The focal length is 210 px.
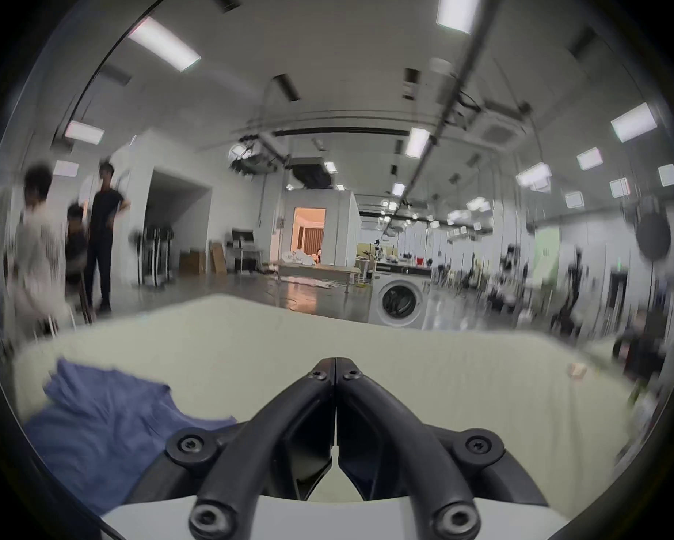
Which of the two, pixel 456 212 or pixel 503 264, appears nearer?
pixel 503 264

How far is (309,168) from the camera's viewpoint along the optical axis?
5619 mm

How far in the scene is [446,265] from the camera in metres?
7.542

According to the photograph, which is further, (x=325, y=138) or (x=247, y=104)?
(x=325, y=138)

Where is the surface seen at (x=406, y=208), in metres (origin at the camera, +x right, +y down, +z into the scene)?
(2.908, -2.560, 8.078)

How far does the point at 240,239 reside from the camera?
5.613 metres

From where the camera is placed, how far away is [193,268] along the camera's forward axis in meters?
4.583

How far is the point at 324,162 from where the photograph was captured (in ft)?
18.443

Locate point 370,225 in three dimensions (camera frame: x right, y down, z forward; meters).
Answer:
(1.407, -1.856, 8.461)

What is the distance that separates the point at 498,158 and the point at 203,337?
24.828ft

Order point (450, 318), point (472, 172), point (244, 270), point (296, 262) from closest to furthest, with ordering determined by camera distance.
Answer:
1. point (296, 262)
2. point (450, 318)
3. point (244, 270)
4. point (472, 172)

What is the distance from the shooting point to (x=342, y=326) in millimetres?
912

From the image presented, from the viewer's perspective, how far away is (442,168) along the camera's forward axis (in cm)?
752.9

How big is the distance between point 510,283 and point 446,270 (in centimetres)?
377.6

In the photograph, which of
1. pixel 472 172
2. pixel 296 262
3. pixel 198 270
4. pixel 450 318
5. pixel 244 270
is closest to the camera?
pixel 296 262

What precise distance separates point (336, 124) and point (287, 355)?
7119 mm

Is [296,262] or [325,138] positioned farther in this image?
[325,138]

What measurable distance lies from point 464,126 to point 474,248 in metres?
5.546

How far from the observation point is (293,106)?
498.3cm

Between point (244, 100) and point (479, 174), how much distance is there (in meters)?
8.277

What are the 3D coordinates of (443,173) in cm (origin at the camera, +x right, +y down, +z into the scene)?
(465.5, -418.6, 764.0)

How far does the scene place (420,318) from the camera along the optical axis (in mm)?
1997

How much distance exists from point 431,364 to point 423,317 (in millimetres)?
1514
